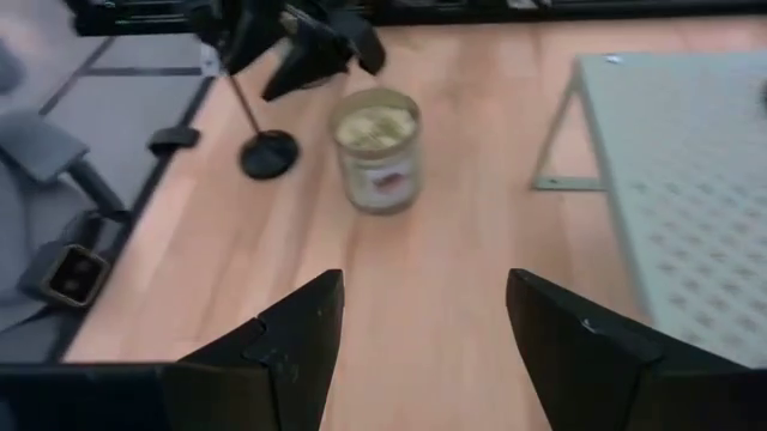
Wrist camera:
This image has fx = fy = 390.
Q1. Does the jar candle have a width larger than 1.1 in?
(1) Yes
(2) No
A1. 1

Q2. Let me know the depth of the jar candle.
(1) 3.9 in
(2) 2.1 in
(3) 7.2 in
(4) 13.2 in
A2. 4

